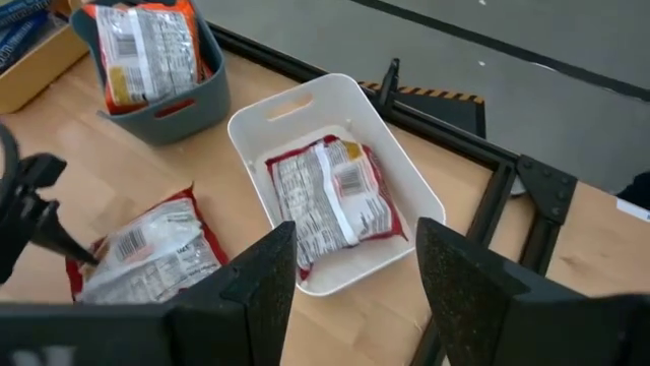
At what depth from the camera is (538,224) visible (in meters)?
0.34

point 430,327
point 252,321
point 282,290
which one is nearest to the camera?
point 252,321

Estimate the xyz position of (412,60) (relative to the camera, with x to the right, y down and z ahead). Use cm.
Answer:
(42.3, -57.7, 156.2)

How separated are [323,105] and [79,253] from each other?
0.932ft

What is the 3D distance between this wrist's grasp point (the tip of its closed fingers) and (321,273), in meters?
0.24

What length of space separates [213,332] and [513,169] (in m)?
0.38

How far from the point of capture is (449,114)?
1404 millimetres

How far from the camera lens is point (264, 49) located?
45.1 centimetres

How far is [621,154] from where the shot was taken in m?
1.29

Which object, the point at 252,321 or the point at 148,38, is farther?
the point at 148,38

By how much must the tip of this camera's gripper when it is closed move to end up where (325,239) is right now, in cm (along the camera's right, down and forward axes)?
(-0.9, 3.5, 19.7)

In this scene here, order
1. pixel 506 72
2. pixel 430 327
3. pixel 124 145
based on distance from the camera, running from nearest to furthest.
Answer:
pixel 430 327 → pixel 124 145 → pixel 506 72

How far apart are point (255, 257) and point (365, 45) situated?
169.5 centimetres

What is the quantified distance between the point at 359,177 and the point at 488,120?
4.222ft

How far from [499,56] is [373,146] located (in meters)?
1.53

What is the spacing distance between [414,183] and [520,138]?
1290 millimetres

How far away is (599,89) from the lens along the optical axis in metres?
1.44

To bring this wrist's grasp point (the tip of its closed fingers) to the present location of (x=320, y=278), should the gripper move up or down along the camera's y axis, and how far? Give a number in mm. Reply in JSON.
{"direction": "down", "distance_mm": 78}

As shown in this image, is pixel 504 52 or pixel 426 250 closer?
pixel 426 250

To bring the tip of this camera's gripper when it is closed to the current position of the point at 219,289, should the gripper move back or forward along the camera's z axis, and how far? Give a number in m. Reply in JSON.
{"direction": "back", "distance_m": 0.043}

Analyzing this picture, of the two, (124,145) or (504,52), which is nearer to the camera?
(124,145)

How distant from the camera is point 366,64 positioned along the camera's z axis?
1.56 metres

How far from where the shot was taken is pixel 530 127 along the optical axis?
1373 millimetres

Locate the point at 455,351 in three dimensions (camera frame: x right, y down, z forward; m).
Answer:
(0.032, 0.041, 0.079)

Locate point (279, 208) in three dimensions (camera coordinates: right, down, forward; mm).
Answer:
(-48, 29, 362)

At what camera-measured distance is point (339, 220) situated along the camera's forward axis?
30.8 centimetres

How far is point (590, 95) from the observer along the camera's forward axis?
4.687 feet
